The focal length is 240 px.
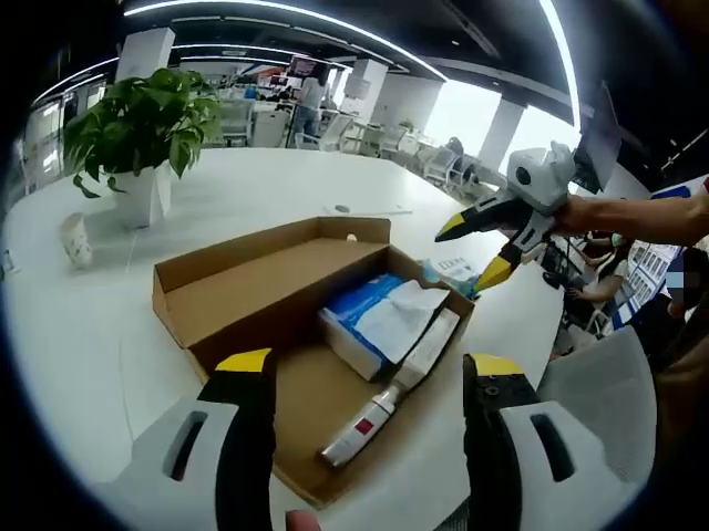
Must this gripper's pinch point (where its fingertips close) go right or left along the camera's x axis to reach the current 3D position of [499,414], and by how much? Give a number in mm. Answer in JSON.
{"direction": "right", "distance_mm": 47}

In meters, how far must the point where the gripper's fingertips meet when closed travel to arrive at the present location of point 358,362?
0.141

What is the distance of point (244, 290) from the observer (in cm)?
23.0

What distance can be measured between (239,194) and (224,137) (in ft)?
8.792

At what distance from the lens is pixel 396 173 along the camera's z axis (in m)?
1.095

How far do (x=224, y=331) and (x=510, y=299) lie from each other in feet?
1.924

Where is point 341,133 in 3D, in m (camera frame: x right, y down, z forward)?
(-0.276, -1.484, 2.524)

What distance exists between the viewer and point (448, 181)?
3.612 m

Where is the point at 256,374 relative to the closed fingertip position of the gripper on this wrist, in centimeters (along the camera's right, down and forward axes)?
(-4.0, -0.5, -4.8)

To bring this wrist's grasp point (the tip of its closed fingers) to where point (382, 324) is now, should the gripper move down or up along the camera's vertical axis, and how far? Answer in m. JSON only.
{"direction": "down", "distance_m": 0.023}

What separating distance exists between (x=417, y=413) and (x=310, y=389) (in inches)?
5.11

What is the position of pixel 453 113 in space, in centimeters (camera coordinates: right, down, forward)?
(217.3, -352.5, 466.4)

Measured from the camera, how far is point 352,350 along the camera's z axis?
0.807 ft

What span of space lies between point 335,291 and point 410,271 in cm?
11.4

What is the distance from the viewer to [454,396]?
26.1 cm

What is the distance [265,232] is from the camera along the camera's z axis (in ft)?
1.115

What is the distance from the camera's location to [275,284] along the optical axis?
23.9 centimetres

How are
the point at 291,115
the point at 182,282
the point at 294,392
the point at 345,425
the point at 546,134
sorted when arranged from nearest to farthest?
the point at 345,425, the point at 294,392, the point at 182,282, the point at 291,115, the point at 546,134

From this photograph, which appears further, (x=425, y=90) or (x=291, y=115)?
(x=425, y=90)

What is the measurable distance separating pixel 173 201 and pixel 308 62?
3.226m

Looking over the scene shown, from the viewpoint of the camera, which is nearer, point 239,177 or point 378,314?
point 378,314

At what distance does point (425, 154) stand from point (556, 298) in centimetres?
311.5

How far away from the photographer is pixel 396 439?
0.200m

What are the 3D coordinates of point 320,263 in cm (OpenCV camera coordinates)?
(-5.6, 0.8, 29.3)

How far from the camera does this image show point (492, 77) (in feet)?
11.924

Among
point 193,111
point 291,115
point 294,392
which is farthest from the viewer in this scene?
point 291,115

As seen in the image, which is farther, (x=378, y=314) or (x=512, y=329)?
(x=512, y=329)
